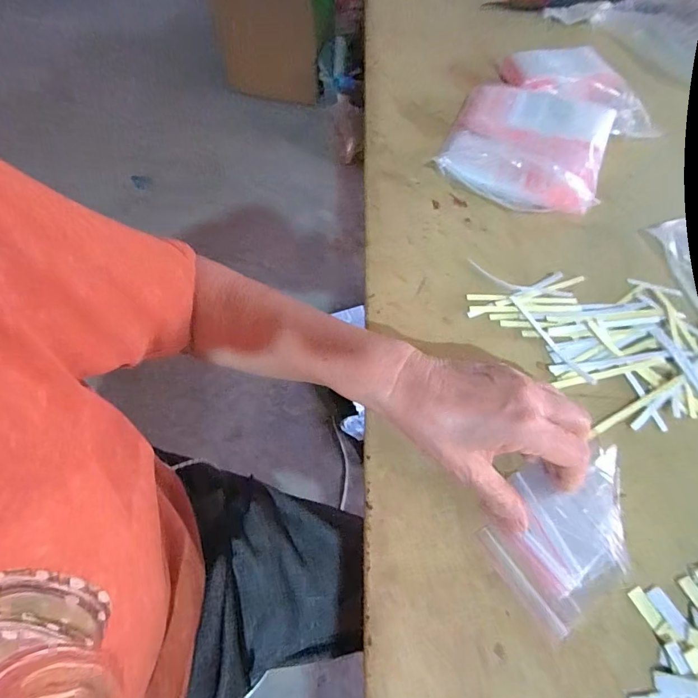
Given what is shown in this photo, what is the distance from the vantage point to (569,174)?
1.412 ft

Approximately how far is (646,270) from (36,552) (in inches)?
20.08

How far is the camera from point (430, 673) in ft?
0.802

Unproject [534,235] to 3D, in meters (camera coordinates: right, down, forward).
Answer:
(0.186, -0.114, 0.425)

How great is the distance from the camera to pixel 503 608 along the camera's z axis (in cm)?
26.1

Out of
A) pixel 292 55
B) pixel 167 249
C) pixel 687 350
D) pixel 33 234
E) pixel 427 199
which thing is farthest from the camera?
pixel 292 55

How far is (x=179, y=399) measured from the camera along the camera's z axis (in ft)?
3.572

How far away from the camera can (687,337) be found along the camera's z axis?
361mm

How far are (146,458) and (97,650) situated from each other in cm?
10.5

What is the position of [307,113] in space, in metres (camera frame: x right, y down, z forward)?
(-0.157, -0.897, 1.614)

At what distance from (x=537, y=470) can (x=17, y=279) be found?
33.0 centimetres

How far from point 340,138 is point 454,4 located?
919 mm

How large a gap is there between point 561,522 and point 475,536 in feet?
0.196

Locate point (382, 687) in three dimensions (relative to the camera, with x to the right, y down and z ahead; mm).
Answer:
(19, 193, 241)

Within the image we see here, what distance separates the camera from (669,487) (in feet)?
1.000

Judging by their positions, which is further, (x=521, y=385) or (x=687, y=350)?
(x=687, y=350)

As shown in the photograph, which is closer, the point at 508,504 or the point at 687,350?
the point at 508,504

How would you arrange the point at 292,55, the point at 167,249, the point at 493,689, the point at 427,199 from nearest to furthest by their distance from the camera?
the point at 493,689
the point at 167,249
the point at 427,199
the point at 292,55

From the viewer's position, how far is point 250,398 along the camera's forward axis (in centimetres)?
111.7

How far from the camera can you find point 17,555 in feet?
0.642

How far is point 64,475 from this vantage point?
0.696 feet

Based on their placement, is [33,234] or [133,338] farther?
[133,338]
